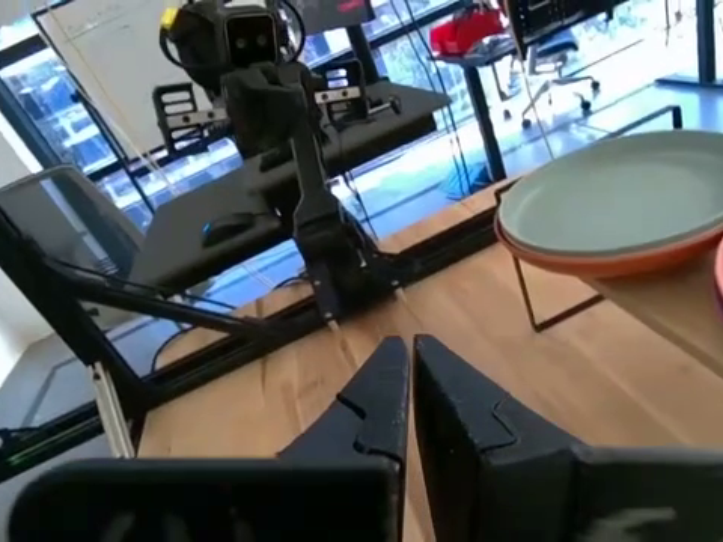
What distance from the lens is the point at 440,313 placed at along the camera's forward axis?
657 mm

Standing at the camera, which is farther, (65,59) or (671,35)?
(671,35)

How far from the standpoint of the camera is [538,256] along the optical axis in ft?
1.193

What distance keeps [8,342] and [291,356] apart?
3.564 metres

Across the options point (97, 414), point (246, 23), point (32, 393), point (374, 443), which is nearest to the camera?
point (374, 443)

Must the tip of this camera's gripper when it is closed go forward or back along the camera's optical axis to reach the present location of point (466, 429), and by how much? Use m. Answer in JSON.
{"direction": "back", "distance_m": 0.044}

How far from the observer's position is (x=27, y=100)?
3.218 meters

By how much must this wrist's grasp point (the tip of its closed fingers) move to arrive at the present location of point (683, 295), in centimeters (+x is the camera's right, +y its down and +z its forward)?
(19.9, -0.3, 20.7)

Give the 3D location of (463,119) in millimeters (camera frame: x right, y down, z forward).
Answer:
(718, -1067, 3448)

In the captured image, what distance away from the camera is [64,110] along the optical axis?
326.2 centimetres

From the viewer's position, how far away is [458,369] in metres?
0.086

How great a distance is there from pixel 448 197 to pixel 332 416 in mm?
2924

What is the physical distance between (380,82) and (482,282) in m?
0.870

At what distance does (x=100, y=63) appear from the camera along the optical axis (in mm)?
3022

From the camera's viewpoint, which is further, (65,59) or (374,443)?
(65,59)

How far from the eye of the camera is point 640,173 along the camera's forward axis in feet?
1.407

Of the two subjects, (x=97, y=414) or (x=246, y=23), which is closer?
(x=246, y=23)

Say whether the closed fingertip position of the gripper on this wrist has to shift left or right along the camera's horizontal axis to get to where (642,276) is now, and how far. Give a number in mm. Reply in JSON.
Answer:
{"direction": "right", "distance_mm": 188}

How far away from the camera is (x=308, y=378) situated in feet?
2.122

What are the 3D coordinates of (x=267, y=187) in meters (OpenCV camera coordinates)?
(-0.192, -0.170, 0.998)

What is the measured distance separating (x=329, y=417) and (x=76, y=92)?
3860 millimetres

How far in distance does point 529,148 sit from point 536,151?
0.094 m

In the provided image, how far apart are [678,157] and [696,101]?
10.202 ft

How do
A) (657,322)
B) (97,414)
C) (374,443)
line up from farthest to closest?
(97,414) > (657,322) > (374,443)

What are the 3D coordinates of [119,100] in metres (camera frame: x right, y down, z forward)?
(-1.552, -1.097, 3.124)

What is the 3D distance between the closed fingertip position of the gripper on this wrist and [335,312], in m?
0.616

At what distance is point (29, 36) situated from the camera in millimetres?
3108
